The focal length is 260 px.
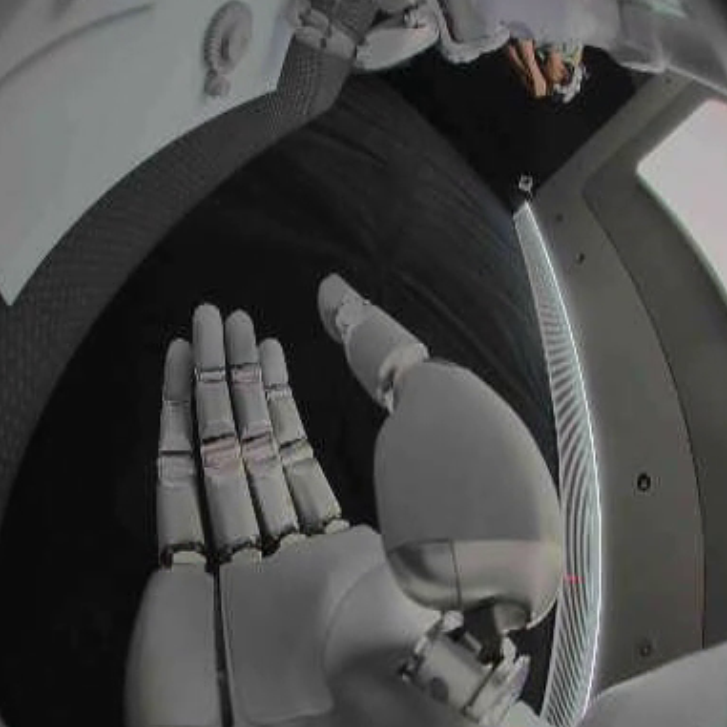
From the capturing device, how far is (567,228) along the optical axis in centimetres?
193.8

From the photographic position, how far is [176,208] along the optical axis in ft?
0.778

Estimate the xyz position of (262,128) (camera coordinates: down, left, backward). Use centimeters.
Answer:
(-31.4, 16.2, -33.8)

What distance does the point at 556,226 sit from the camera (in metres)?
2.103

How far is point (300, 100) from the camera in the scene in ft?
1.321

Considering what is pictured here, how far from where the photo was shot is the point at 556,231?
6.813 feet

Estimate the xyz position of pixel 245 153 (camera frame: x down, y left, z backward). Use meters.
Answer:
(-0.274, 0.186, -0.335)

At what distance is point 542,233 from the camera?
2.265m

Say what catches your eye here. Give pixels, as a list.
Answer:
- board (71,136)

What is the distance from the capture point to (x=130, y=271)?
0.202 m

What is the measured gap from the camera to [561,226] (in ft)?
6.615
